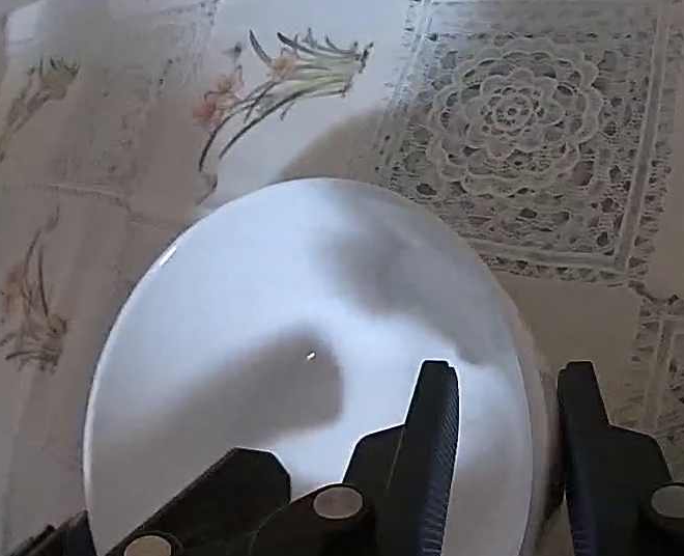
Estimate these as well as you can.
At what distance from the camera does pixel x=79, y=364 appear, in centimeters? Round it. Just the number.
24
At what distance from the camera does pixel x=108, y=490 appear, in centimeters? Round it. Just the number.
14
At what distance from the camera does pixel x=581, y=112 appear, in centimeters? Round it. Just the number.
17
